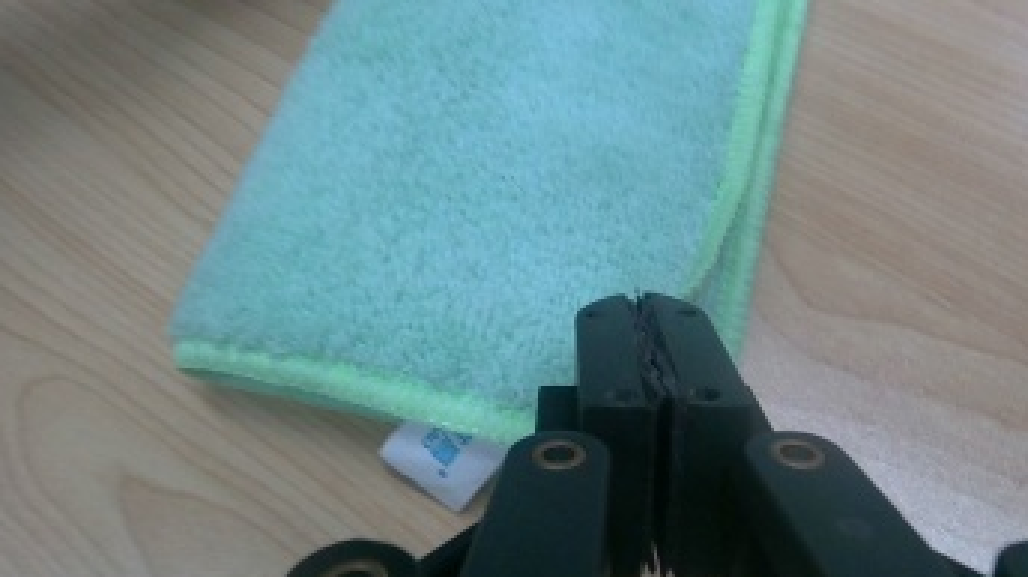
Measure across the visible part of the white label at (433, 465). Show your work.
True size ≈ 1.3 cm
Edge pixels: (419, 486), (457, 433)
Size in the image = √((457 − 419)² + (486 − 433)²) = 65 px
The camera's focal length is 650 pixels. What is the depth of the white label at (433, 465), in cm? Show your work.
Depth = focal length × true size ÷ size in the image = 650 × 1.3 ÷ 65 = 13.0 cm
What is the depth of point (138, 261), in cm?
17.5
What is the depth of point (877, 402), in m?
0.133
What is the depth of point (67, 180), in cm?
19.1
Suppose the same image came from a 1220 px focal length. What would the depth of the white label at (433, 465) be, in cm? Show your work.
Depth = focal length × true size ÷ size in the image = 1220 × 1.3 ÷ 65 = 24.4 cm
